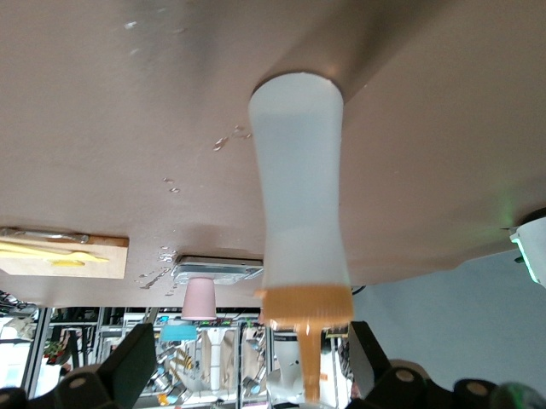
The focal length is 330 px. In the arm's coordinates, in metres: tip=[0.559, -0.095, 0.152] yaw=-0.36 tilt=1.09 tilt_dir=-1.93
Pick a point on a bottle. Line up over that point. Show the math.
Bottle: at (300, 221)
Spot straight below the gripper: (255, 74)
Offset right in the picture ~ 0.027 m
Offset up in the picture ~ -0.008 m
Picture right, in the arm's axes = (cos(yaw), sin(yaw)) = (cos(-0.36), sin(-0.36)) = (0.936, -0.352)
Picture up, in the arm's axes = (-sin(yaw), cos(yaw)) = (0.352, 0.936)
Move = offset right * picture right + offset up * picture up = 0.027 * (0.936, -0.352) + (-0.008) * (0.352, 0.936) = (0.022, -0.017) m
Target = tip + move = (0.559, -0.095) + (0.022, -0.017) = (0.581, -0.112) m
Distance to move = sqrt(0.022**2 + (-0.017)**2) = 0.028 m
Lined up already (within 0.02 m)? 0.028 >= 0.02, so no
